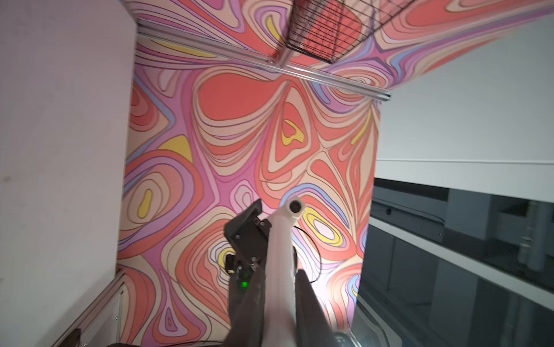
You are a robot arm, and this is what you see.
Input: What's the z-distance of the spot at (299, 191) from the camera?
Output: 78.0 cm
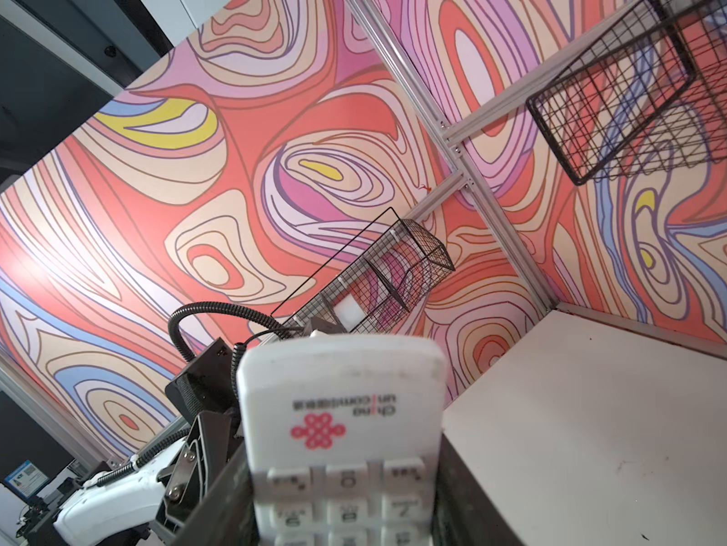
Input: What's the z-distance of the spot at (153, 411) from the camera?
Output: 65.6 cm
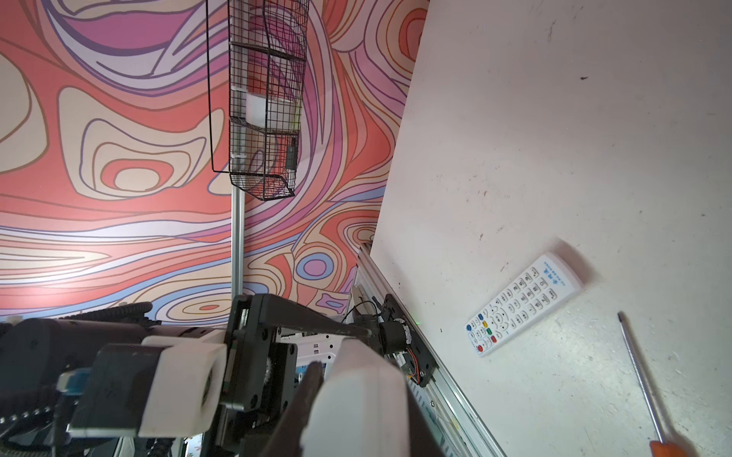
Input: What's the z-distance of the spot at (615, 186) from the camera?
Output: 25.8 cm
